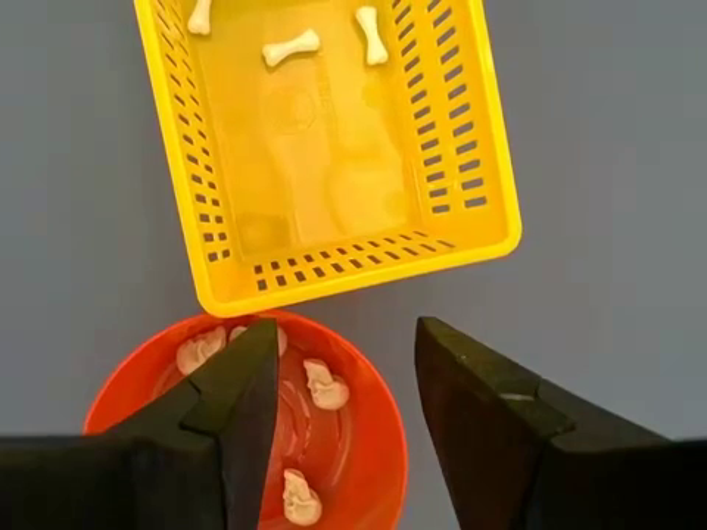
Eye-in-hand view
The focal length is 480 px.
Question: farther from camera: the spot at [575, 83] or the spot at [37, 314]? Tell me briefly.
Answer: the spot at [575, 83]

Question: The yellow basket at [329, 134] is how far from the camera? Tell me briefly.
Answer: About 8.3 inches from the camera.

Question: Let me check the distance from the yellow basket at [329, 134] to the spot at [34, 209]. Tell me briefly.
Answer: Estimated: 5.2 inches.

